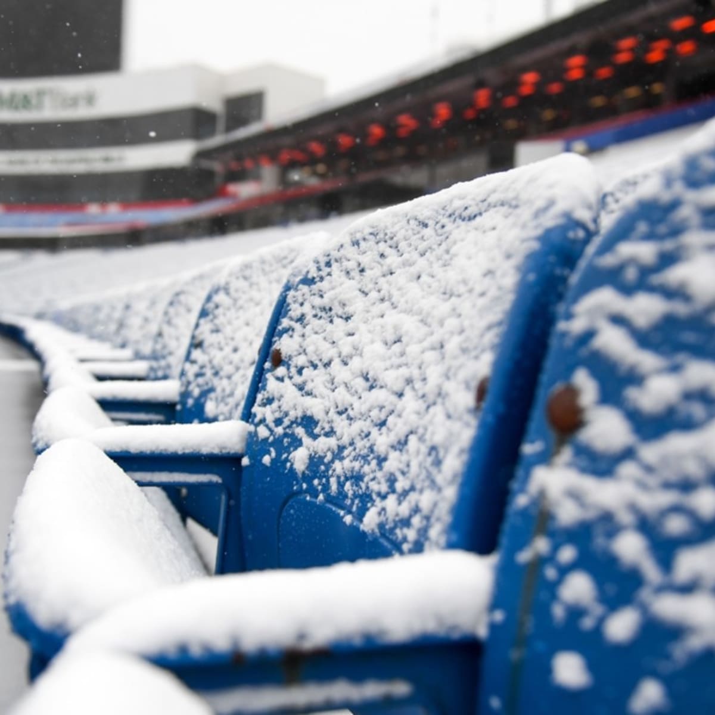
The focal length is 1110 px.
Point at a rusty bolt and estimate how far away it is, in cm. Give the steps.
Pixel: (564, 410)
Edges: (563, 383), (565, 436)
Size in pixels = √((565 − 563)² + (436 − 383)²) = 53 px
Actual size ≈ 2.4 cm
Depth = focal length × actual size ÷ size in pixels = 1110 × 2.4 ÷ 53 = 50.3 cm
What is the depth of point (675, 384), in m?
0.480
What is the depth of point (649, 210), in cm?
50.0
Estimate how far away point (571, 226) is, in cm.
56.4
